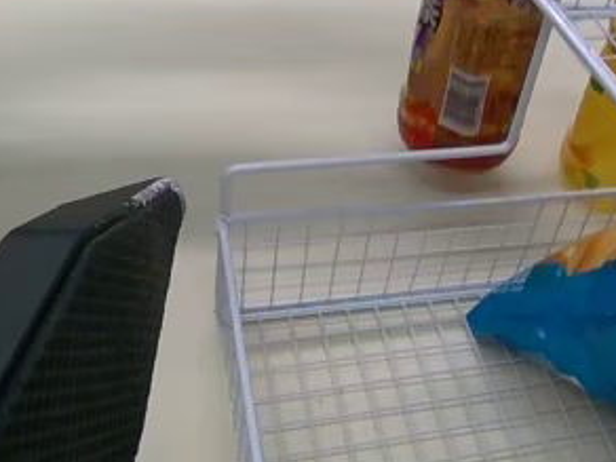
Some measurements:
> i need the depth for the spot at [43, 91]
[inches]
Depth: 17.4 inches.
> In this image, which is closer: the spot at [304, 148] or the spot at [562, 397]?
That's the spot at [562, 397].
> Need to know the nearer one: the spot at [51, 344] or the spot at [437, 378].
The spot at [51, 344] is closest.
> So how far away from us is the spot at [598, 193] in this picture? [inches]
The depth is 14.0 inches.
> Tell me how far into the scene the spot at [385, 133] sits, measured from the camera. [inches]
Around 17.2 inches.
> Estimate the distance that separates the spot at [562, 397] and the spot at [304, 148]. [inches]
Best guess: 7.0 inches.
> Find the real distance, not the image one, between the spot at [385, 133] and the spot at [51, 344]. [inches]
About 14.9 inches, straight-line.
